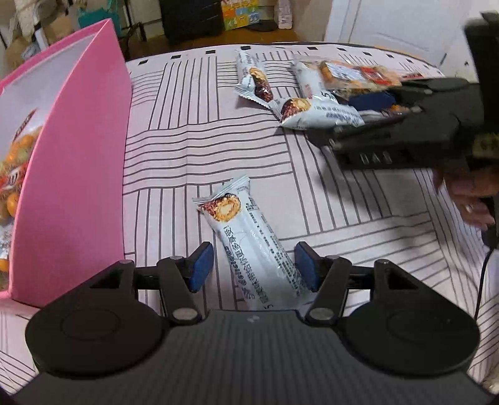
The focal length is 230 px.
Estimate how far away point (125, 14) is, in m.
0.941
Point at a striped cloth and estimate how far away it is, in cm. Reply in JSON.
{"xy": [195, 135], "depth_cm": 21.5}
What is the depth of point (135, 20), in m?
1.058
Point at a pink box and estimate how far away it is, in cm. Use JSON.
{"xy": [68, 224], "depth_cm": 9.7}
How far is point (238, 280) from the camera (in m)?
0.147
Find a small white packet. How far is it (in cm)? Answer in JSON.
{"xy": [269, 279], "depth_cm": 14.1}
